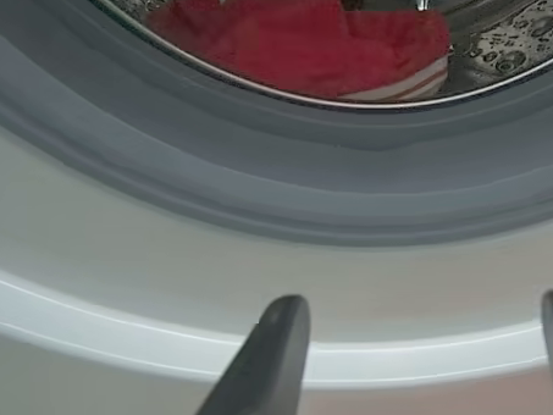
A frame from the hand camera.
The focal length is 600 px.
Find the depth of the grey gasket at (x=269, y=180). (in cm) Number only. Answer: 25.3
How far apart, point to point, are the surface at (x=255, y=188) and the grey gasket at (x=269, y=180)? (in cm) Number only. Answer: 0.7
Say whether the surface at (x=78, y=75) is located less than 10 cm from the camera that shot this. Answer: no
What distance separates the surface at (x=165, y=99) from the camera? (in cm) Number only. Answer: 24.1
